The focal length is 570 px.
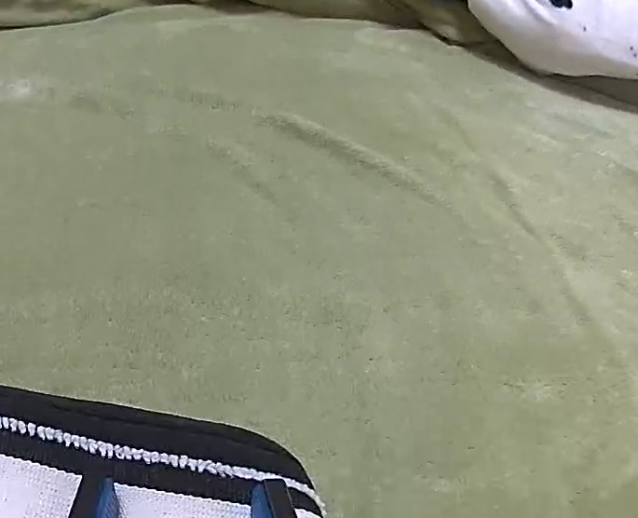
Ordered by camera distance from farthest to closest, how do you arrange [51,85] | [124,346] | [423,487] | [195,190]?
[51,85]
[195,190]
[124,346]
[423,487]

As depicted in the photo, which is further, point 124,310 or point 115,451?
point 124,310

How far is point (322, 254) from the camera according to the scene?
0.783ft

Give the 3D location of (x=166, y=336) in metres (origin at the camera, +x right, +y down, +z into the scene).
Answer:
(-0.054, 0.027, 0.195)

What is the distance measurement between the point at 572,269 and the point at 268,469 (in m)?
0.188

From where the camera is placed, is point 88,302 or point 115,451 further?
point 88,302

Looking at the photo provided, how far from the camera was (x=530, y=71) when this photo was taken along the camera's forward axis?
46.9cm

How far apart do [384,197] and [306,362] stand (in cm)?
11.1

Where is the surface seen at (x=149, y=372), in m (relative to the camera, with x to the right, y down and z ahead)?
(-0.056, 0.038, 0.183)

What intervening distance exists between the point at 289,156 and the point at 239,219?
60mm

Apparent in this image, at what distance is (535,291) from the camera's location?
0.780 feet

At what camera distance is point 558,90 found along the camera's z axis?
44.5 cm

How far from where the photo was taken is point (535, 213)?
0.284 meters

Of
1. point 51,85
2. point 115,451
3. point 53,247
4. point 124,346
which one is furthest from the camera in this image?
point 51,85

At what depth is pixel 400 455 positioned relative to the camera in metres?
0.170

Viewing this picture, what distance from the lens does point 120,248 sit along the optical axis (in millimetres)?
232

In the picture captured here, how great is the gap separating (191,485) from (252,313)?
3.80 inches

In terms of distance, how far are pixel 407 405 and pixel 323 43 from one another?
34.8cm

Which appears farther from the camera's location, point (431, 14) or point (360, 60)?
point (431, 14)

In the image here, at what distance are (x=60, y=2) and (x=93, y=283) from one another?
16.81 inches

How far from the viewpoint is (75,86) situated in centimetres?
36.7

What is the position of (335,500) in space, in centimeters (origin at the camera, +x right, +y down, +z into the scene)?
(0.7, 6.9, 15.6)

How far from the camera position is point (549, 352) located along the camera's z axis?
0.693 ft
